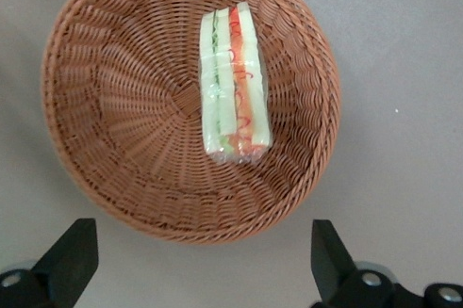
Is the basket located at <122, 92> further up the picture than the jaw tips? Yes
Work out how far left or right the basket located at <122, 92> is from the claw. Left 4.3 inches
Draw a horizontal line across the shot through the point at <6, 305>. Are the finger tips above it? Yes
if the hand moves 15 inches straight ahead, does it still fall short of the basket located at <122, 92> No
